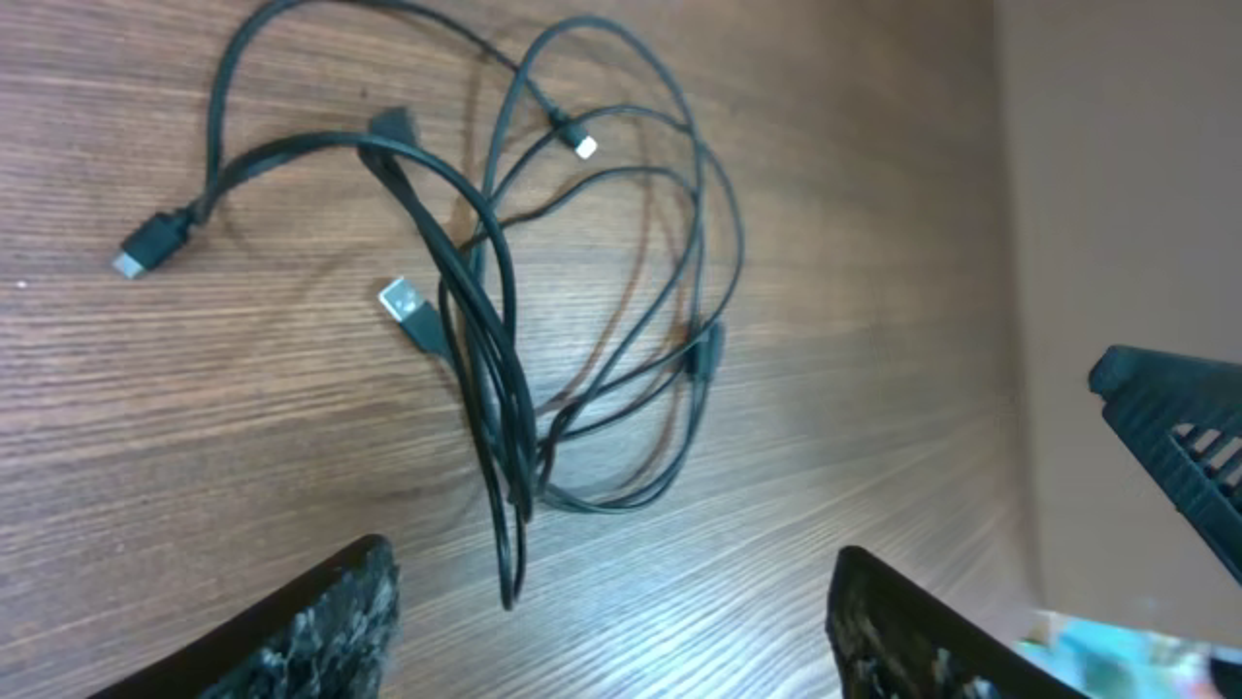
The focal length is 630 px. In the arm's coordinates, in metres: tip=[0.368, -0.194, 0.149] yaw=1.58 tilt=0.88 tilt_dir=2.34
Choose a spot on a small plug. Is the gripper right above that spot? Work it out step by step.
Small plug: at (162, 233)
Where the gripper would land: (306, 482)
Error right in the image ~ -0.047 m
Error up in the image ~ 0.076 m
Image right, in the arm's axes = (cos(yaw), sin(yaw)) = (cos(1.58), sin(1.58)) = (-0.009, 1.000)
Image up, in the arm's axes = (-sin(yaw), cos(yaw)) = (-1.000, -0.009)
Move = error right * image right + error up * image up = -0.047 * (-0.009, 1.000) + 0.076 * (-1.000, -0.009) = (-0.076, -0.048) m
Target = tip + move = (0.368, -0.194) + (-0.076, -0.048) = (0.292, -0.242) m
Distance to move = sqrt((-0.076)**2 + (-0.048)**2) = 0.090 m
Lined up (within 0.02 m)? 0.090 >= 0.02, so no
